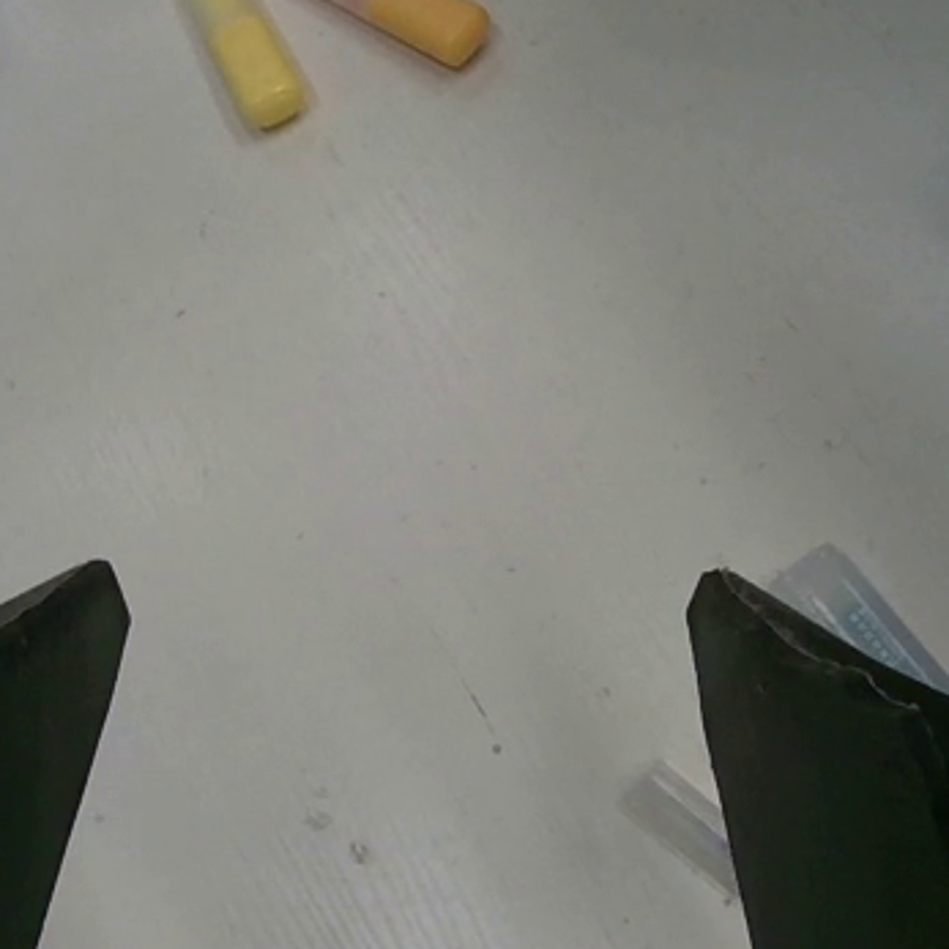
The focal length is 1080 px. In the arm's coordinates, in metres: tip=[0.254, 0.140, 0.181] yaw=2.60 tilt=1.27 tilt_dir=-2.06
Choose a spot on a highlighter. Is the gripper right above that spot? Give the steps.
Highlighter: at (438, 23)
Where the gripper would land: (525, 754)
Gap right in the image ≈ -0.022 m
Gap up in the image ≈ 0.246 m
Image right, in the arm's axes = (cos(yaw), sin(yaw)) = (cos(2.60), sin(2.60)) = (-0.857, 0.516)
Image up, in the arm's axes = (-sin(yaw), cos(yaw)) = (-0.516, -0.857)
Move = gap right × image right + gap up × image up = -0.022 × (-0.857, 0.516) + 0.246 × (-0.516, -0.857) = (-0.108, -0.222) m
Goal = tip + move = (0.254, 0.140) + (-0.108, -0.222) = (0.146, -0.082) m
Distance to move = √((-0.108)² + (-0.222)²) = 0.247 m
Lined up (within 0.02 m)? 0.247 ≥ 0.02, so no
